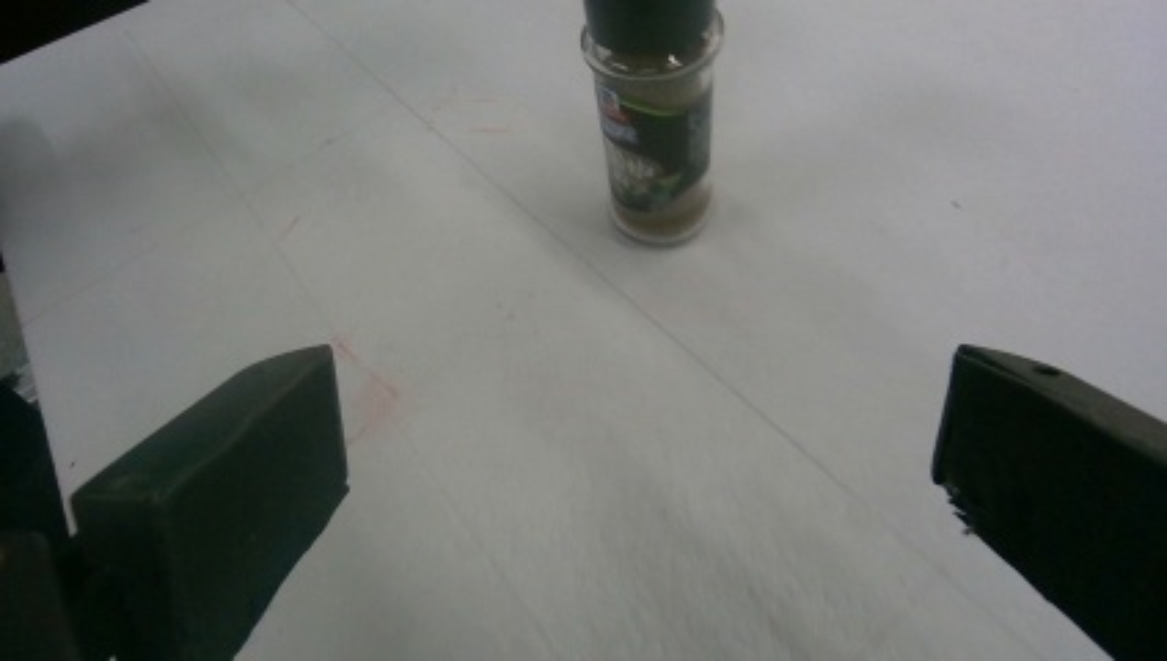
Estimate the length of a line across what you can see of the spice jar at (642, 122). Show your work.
Physical size ~ 3.6 cm
Edges: (601, 122), (711, 122)
Size in pixels = 711 - 601 = 110 px
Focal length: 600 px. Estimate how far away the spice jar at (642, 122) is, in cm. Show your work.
Depth = focal length * physical size / size in pixels = 600 * 3.6 / 110 = 19.6 cm
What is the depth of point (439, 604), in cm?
17.4
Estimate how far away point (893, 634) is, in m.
0.153
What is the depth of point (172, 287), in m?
0.260
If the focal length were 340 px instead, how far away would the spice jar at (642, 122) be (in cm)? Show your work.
Depth = focal length * physical size / size in pixels = 340 * 3.6 / 110 = 11.1 cm
